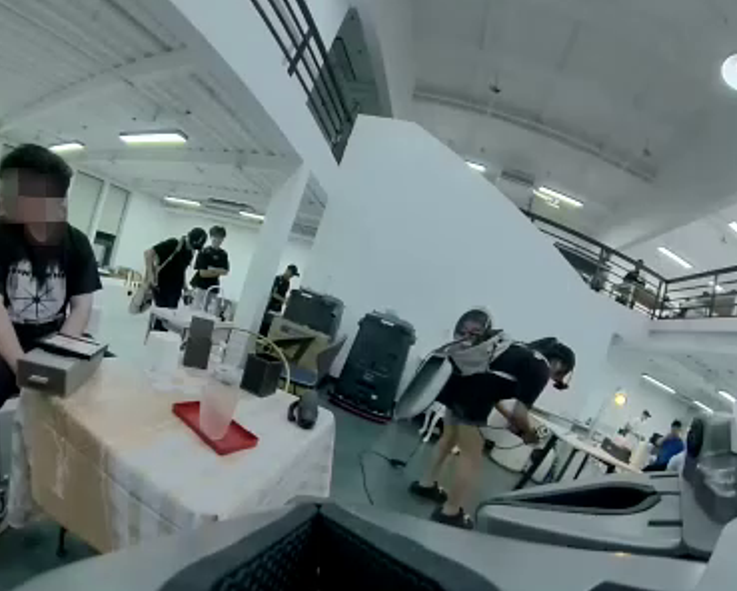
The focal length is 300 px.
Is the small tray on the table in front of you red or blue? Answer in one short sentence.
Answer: The tray is red.
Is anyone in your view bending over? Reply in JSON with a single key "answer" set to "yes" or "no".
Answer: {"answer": "yes"}
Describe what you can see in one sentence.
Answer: A tilted wide-angle view of a large white indoor space shows a person sitting by a covered table with a red tray and a clear cup, another person with a backpack bending over, and more people in the background.
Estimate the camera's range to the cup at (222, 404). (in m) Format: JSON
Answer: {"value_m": 0.50}
